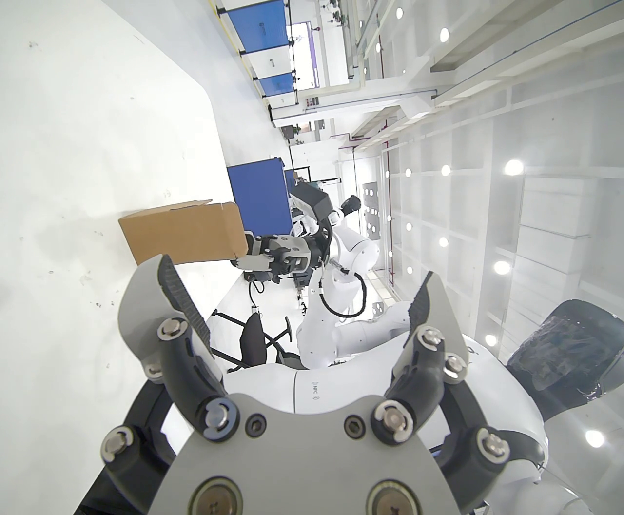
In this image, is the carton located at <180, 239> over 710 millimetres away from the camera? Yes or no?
no
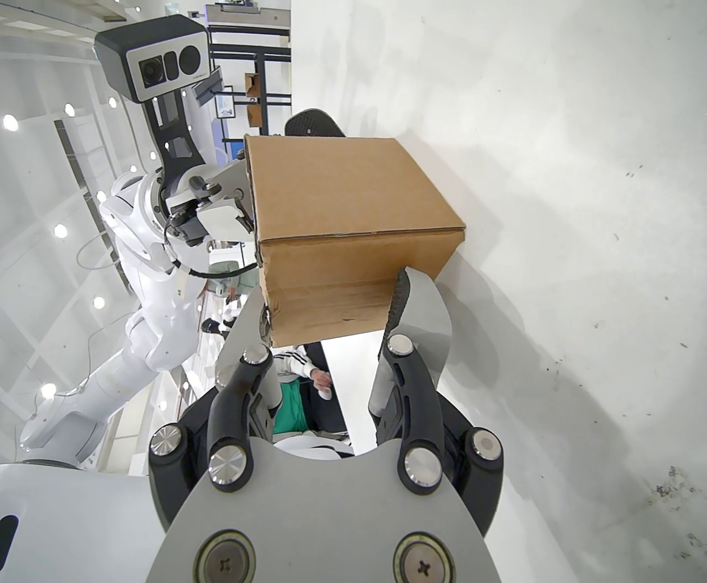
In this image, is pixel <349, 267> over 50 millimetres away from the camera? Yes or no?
yes
